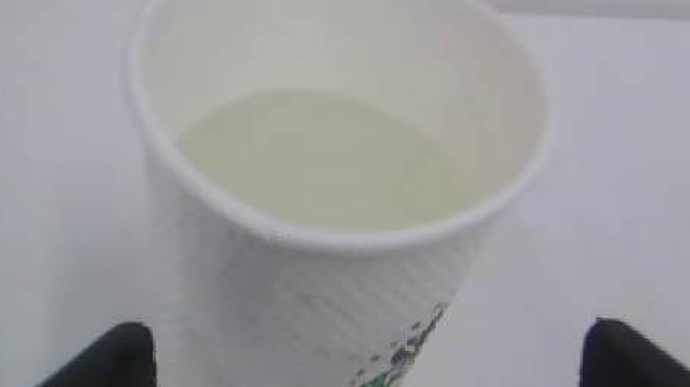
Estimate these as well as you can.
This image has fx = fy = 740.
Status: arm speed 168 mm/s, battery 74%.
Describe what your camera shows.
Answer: A white paper cup with a ribbed side and a dark and green printed design holds a pale, yellowish-green liquid on a white surface, with two dark gripper tips at the bottom corners of the view.
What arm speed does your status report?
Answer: 168 mm/s
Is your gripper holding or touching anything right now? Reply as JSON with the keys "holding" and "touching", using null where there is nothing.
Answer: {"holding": null, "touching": null}
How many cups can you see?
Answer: There is one cup.
How far should you strafe to line up with the cup at x=326, y=253? Answer in centimeters.
Answer: Roughly 0.6 cm to the left.
in gripper frame, up/down to the cup at x=326, y=253? Answer in centimeters.
Answer: I'd say 2.7 cm up.
